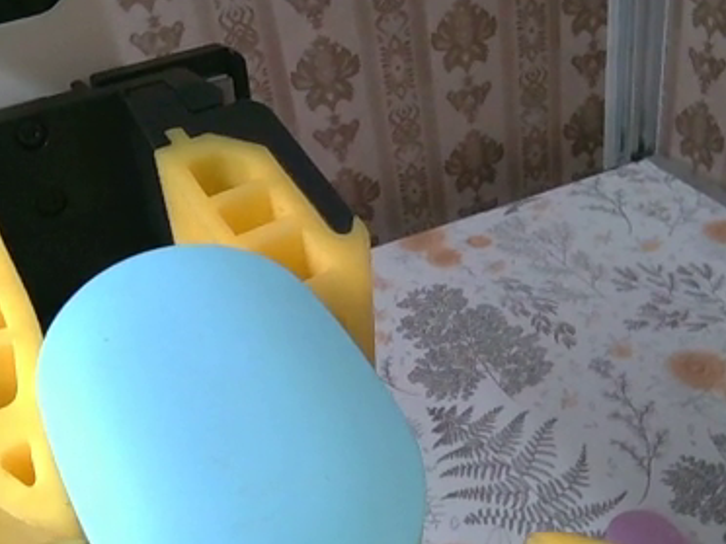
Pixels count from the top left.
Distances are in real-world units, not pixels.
straight-line distance the spot at pixel <274, 429> to the spot at pixel <324, 248>: 5 cm
measured depth of the spot at pixel <293, 252>: 13 cm
distance from the spot at pixel <121, 147> to the spot at pixel <578, 264>: 57 cm
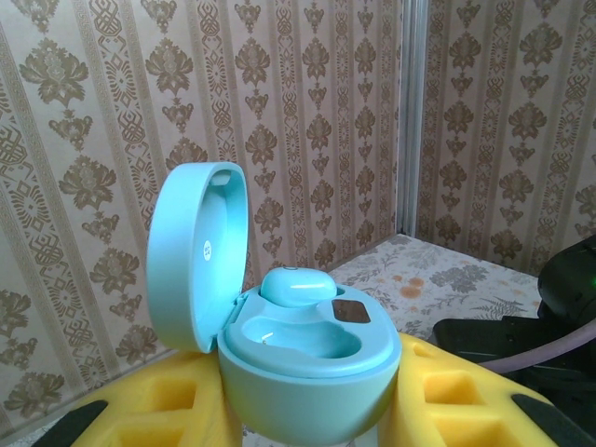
straight-line distance the spot at pixel <328, 305> to the spot at pixel <557, 48>: 78 cm
measured depth of the spot at pixel <523, 164>: 74 cm
distance from the spot at pixel <250, 413> to the spot at pixel <551, 237>: 85 cm
